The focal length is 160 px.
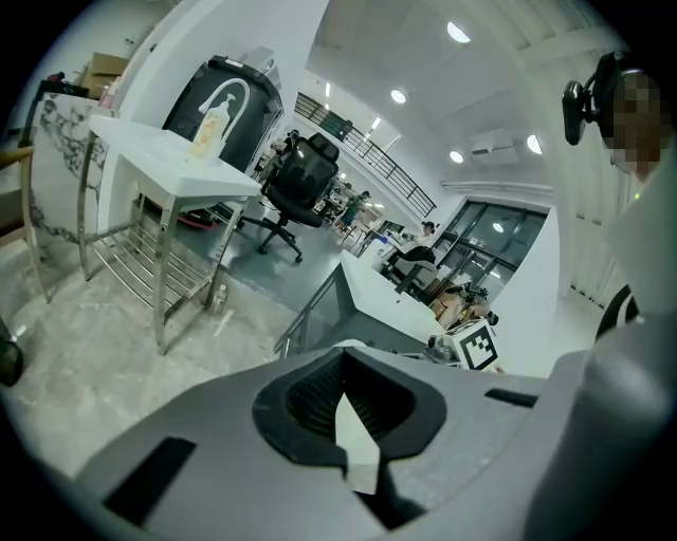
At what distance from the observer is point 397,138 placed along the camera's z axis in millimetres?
5005

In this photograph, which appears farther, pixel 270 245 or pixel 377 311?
pixel 270 245

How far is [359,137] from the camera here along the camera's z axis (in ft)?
16.724

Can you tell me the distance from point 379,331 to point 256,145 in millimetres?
1387

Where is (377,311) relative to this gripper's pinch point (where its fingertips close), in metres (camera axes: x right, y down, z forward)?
(0.089, 0.061, 0.299)

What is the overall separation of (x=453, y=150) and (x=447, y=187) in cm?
164.5

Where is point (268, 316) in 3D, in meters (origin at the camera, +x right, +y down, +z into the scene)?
(-0.451, 0.305, 0.928)

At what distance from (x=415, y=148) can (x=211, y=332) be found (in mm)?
7703

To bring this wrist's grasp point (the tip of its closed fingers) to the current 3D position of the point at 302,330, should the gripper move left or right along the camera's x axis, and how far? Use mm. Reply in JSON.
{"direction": "left", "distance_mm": 205}

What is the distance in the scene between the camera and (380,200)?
5.932m

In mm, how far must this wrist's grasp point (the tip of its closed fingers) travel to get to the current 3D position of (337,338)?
384

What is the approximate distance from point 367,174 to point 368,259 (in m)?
5.961

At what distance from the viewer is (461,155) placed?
13.648 ft

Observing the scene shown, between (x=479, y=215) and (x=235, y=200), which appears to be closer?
(x=235, y=200)

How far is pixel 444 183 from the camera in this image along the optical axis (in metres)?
5.658

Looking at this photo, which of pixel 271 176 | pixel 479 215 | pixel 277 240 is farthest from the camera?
pixel 479 215

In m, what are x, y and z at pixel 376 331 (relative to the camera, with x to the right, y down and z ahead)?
(0.104, 0.185, 0.440)

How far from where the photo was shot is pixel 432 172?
5.557 m

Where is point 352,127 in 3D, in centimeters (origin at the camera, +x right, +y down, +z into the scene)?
(47.5, -537.5, 493.4)

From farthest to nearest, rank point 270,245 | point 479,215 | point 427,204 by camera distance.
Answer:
point 427,204 > point 479,215 > point 270,245

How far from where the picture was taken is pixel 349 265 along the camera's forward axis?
0.598 metres

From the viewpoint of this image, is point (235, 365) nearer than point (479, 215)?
Yes

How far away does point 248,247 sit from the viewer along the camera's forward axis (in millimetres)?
1123

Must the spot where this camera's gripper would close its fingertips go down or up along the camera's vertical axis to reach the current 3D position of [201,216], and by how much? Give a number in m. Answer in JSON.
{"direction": "up", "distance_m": 0.390}

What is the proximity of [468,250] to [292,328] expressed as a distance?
5.771 m

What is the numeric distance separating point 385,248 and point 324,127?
21.805 ft

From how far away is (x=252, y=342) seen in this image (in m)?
0.870
